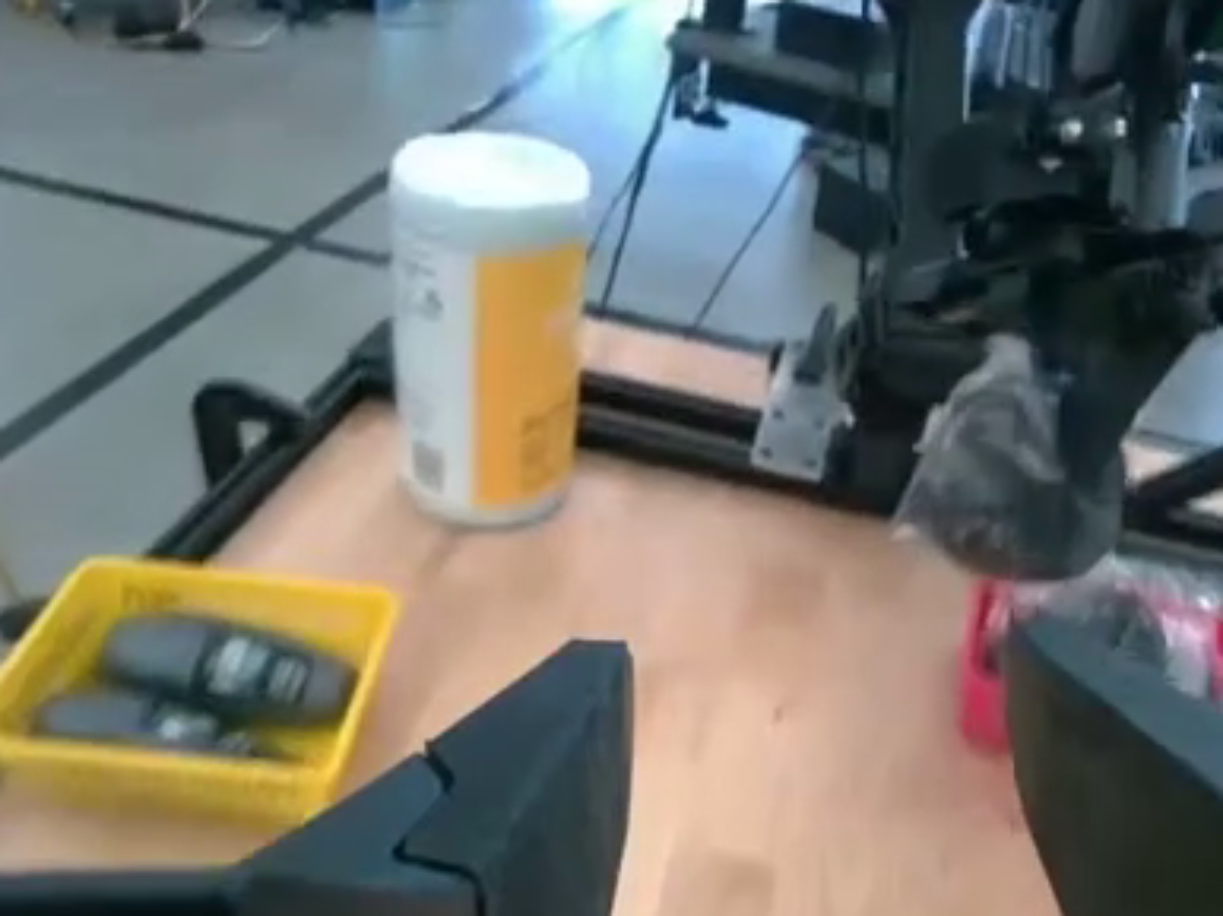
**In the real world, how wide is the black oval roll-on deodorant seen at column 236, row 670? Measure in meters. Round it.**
roughly 0.04 meters

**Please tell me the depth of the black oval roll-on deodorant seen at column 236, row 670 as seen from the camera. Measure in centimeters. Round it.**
roughly 47 centimeters

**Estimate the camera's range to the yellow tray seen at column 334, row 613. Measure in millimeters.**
roughly 502 millimeters

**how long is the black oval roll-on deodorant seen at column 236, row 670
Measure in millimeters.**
roughly 112 millimeters

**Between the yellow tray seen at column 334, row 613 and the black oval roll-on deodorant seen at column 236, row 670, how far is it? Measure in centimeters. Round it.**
roughly 5 centimeters

